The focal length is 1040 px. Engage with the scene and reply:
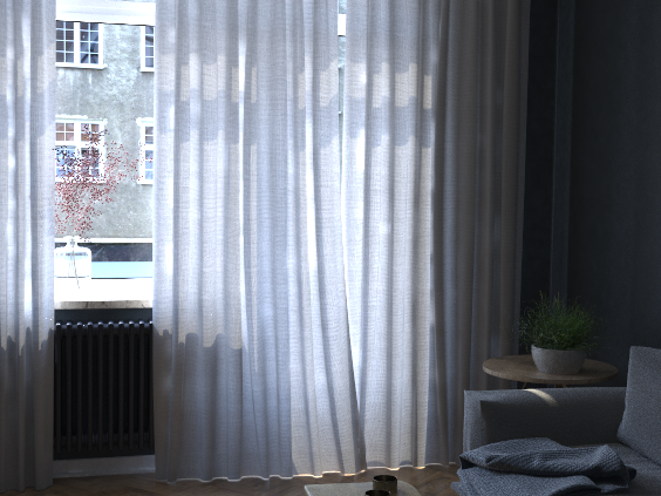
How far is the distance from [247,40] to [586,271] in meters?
1.97

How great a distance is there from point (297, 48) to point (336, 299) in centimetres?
120

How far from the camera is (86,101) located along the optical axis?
5.08m

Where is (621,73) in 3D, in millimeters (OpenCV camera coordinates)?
(1335, -801, 4694)

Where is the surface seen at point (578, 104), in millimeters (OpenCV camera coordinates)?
(1239, -714, 5128)

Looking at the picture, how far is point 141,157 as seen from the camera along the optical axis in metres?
5.16

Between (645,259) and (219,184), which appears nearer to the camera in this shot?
(645,259)

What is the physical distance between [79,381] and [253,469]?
914 millimetres

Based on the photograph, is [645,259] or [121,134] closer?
[645,259]

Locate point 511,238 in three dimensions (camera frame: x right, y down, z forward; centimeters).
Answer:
(91, -5, 516)

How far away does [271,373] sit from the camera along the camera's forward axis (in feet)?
16.3

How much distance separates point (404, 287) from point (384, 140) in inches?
28.7

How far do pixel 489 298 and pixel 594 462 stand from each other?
5.73ft

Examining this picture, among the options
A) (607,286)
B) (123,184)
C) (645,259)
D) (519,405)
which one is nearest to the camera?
(519,405)

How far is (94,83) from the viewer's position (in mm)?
5086

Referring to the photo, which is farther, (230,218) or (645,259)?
(230,218)

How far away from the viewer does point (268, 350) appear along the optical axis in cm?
496

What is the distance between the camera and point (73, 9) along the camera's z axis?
502cm

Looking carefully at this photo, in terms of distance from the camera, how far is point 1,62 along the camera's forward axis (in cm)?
457

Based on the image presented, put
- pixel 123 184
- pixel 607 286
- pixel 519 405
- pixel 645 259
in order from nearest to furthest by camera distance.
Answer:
pixel 519 405, pixel 645 259, pixel 607 286, pixel 123 184

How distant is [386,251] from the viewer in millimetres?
5063

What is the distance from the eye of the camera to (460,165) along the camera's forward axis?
511 cm

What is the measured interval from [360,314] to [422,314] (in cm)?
31
